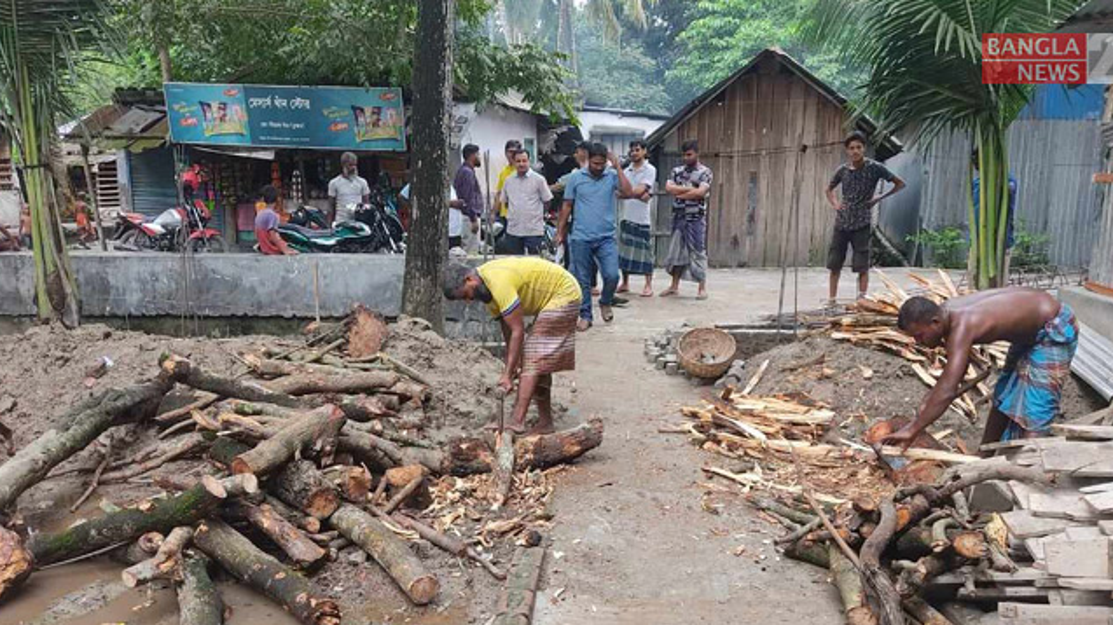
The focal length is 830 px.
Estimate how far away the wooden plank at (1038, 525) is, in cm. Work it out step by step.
Edges: (1008, 530), (1075, 522)
True size ≈ 30.6 cm
Size in pixels = √((1075 - 1008)² + (530 - 522)²) = 67 px
Distance from the camera = focal length × true size / size in pixels = 830 × 30.6 / 67 = 379.1 cm
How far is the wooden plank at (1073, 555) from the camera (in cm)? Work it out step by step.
Edges: (1043, 561), (1110, 559)
True size ≈ 27.9 cm
Size in pixels = √((1110 - 1043)² + (561 - 559)²) = 67 px
Distance from the camera = focal length × true size / size in pixels = 830 × 27.9 / 67 = 345.6 cm
